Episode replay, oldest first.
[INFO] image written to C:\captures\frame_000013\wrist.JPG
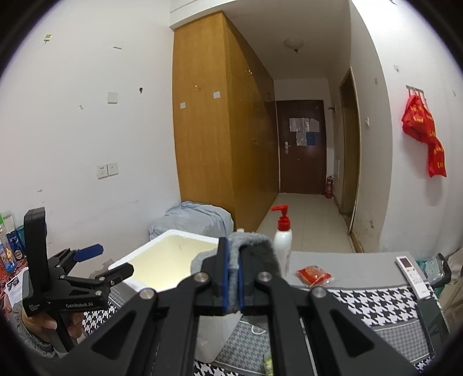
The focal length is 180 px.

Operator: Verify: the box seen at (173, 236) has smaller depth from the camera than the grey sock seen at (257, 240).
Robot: Nope
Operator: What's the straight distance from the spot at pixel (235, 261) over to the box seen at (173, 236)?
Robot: 27.8 cm
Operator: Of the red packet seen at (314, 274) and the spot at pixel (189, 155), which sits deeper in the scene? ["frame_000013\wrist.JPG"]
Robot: The spot at pixel (189, 155)
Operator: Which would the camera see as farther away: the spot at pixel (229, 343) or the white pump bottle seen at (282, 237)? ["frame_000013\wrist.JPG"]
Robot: The white pump bottle seen at (282, 237)
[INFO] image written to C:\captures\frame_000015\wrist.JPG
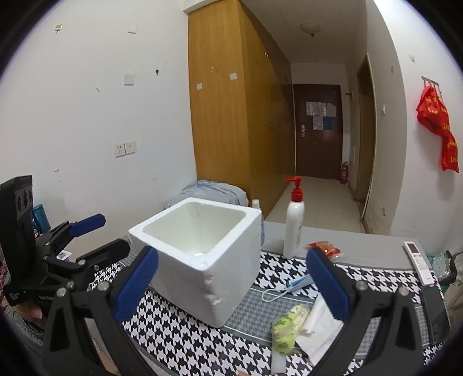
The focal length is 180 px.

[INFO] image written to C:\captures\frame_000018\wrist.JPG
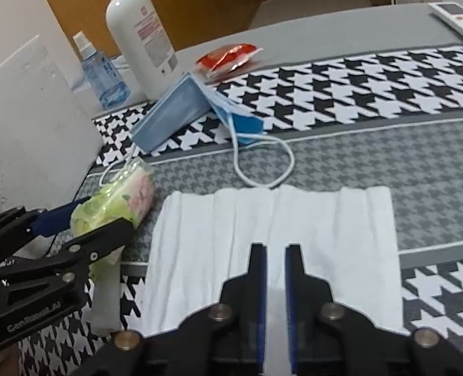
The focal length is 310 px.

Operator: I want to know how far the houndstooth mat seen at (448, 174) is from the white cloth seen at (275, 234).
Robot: 11.7 cm
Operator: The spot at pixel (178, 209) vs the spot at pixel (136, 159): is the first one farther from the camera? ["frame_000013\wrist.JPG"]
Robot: Yep
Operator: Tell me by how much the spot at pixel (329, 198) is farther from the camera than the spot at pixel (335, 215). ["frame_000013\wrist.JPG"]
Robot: 75.8 cm
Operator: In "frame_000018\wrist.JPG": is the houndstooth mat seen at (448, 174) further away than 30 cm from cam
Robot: Nope
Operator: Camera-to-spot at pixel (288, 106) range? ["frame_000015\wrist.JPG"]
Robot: 277.3 cm
